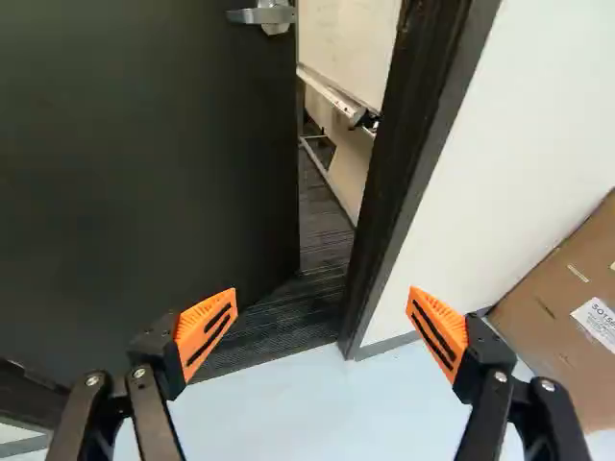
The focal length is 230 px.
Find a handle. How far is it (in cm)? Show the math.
Location: (260, 16)
Endpoints: (227, 17), (294, 17)
Size in the image = 294 - 227 = 67 px
Actual size ≈ 14.1 cm
Distance from the camera = focal length · actual size / size in the image = 230 · 14.1 / 67 = 48.4 cm
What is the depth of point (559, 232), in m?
0.669
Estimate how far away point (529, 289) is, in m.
0.834
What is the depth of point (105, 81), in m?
0.393
